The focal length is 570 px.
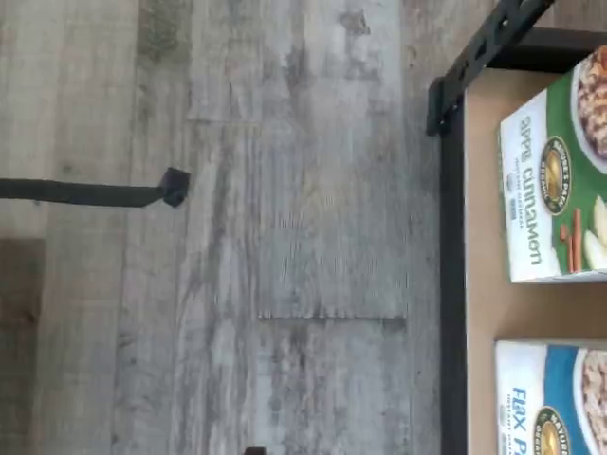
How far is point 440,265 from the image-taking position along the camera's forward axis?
51.4 cm

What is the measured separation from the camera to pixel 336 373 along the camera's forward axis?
494 millimetres

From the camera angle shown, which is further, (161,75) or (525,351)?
(161,75)

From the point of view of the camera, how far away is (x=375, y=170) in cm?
52.7

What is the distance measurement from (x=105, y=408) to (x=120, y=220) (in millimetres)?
159

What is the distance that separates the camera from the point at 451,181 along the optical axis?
48.3 cm

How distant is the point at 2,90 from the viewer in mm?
518

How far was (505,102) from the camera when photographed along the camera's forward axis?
1.506ft

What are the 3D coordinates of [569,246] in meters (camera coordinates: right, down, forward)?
(0.156, 0.005, 0.348)

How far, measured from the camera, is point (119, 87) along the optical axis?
525mm

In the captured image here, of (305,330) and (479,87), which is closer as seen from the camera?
(479,87)

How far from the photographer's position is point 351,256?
51.2 centimetres

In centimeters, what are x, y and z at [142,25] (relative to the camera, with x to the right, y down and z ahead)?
(-15.7, -19.8, 53.6)

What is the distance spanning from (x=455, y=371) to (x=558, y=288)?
0.101 metres

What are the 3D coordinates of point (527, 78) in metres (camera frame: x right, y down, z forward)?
(0.174, -0.129, 0.465)

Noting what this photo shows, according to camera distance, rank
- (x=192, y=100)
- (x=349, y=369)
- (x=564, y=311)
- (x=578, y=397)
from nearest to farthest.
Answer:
1. (x=578, y=397)
2. (x=564, y=311)
3. (x=349, y=369)
4. (x=192, y=100)

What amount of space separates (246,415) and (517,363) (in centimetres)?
22.6

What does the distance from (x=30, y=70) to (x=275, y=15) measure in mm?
230

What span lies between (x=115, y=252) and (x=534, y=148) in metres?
0.348

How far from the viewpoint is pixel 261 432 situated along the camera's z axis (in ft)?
1.578

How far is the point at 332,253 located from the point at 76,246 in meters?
0.223

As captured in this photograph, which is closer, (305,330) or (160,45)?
(305,330)

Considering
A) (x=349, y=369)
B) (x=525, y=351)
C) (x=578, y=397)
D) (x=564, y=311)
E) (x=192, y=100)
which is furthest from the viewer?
(x=192, y=100)
